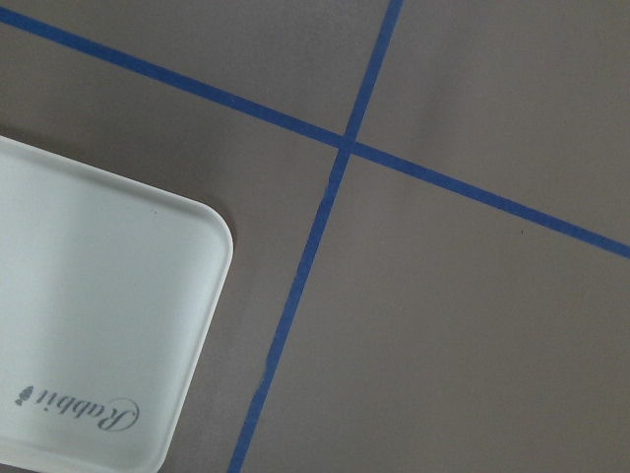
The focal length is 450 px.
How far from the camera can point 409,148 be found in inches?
15.03

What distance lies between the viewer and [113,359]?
1.132ft

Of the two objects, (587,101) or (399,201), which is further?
(587,101)

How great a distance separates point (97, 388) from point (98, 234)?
117mm

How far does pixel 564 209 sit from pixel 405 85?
7.11 inches

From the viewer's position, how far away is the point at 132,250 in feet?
1.136

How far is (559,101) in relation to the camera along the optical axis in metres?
0.402

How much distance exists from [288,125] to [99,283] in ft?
0.623

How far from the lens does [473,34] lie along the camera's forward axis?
38.9cm

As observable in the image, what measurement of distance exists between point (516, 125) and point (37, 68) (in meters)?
0.388

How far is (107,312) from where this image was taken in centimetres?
34.4

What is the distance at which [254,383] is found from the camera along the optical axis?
14.34 inches

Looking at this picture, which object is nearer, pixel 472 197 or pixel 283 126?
pixel 283 126

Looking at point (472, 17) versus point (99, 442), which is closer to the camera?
point (99, 442)

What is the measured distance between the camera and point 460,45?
1.270 feet

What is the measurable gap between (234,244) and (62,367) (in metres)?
0.157

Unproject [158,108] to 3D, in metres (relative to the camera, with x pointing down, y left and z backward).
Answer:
(-0.098, 0.121, -0.352)

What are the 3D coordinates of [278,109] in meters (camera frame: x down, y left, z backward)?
(-0.100, 0.030, -0.365)

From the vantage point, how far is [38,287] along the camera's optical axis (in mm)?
337

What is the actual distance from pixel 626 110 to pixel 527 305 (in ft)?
0.659

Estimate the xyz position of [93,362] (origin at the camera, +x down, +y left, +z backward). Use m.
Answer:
(0.096, 0.168, -0.343)
